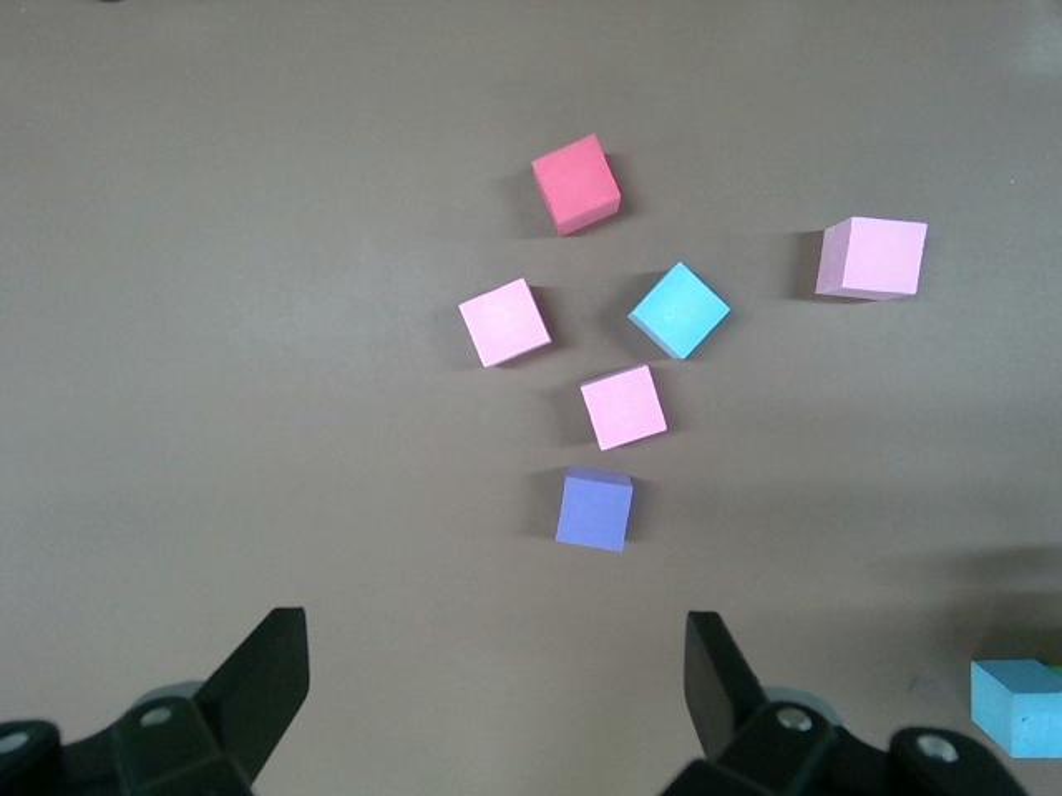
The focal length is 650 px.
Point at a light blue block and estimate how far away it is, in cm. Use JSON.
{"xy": [1016, 695], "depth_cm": 56.5}
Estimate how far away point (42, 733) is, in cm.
9.9
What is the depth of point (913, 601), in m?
0.623
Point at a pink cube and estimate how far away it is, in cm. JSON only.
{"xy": [573, 174], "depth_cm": 55.4}
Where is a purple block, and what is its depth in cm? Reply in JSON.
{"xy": [872, 256], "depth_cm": 54.1}
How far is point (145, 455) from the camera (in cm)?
66.5
